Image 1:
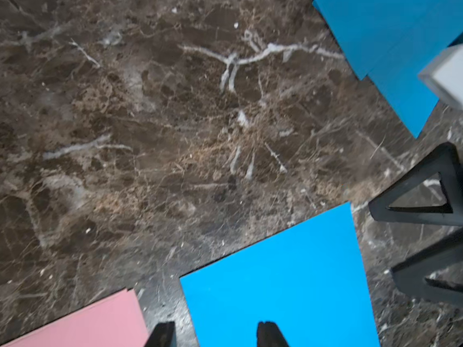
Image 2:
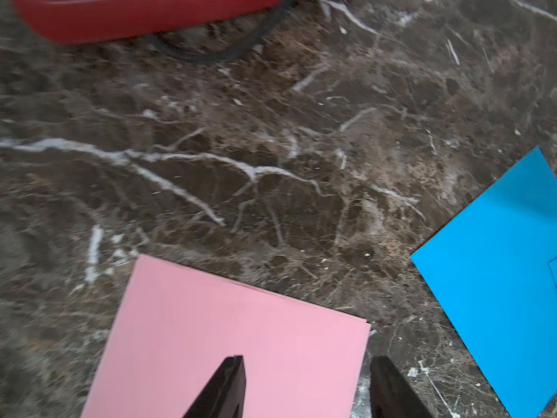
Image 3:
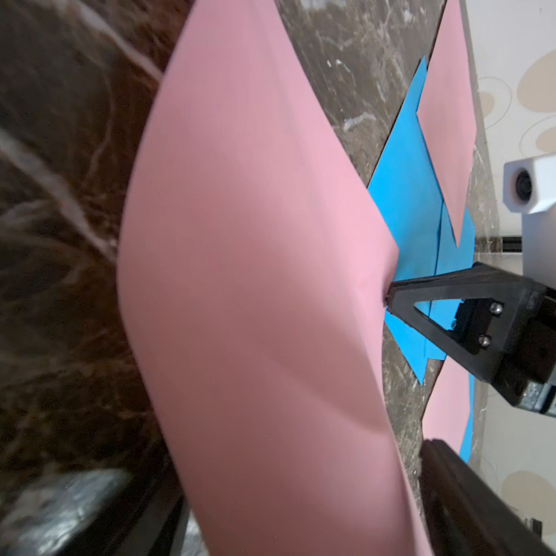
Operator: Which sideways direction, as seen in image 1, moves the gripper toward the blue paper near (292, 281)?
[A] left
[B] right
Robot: B
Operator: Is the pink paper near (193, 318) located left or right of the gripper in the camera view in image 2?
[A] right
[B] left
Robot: B
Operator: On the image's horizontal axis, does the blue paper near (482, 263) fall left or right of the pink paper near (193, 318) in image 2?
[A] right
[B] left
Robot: A
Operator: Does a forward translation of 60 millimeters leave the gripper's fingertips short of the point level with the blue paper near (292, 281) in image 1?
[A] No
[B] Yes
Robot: B
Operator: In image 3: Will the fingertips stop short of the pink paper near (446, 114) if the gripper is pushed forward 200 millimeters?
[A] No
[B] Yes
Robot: B
